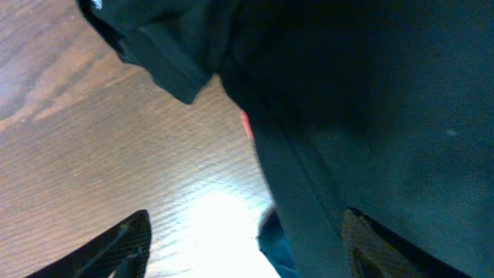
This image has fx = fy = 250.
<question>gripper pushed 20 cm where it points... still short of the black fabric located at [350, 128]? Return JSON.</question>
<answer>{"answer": false}</answer>
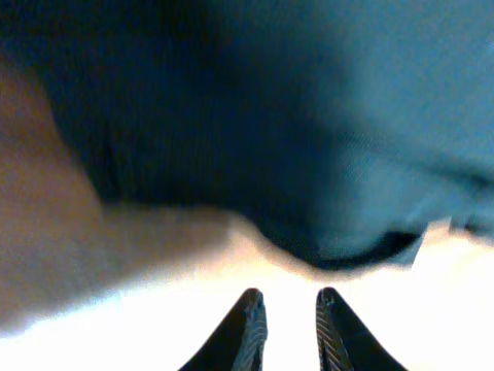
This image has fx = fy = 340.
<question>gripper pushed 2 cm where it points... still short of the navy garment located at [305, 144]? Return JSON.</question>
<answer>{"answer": true}</answer>
